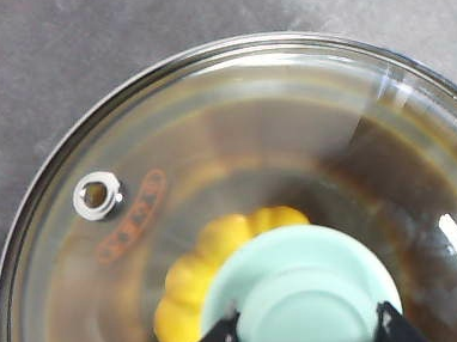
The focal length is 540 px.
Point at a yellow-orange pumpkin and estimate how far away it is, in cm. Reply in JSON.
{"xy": [187, 289], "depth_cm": 15.5}
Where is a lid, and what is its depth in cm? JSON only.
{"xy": [420, 170], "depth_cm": 16.1}
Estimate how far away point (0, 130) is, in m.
0.288
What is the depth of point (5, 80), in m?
0.290
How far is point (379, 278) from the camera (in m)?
0.124
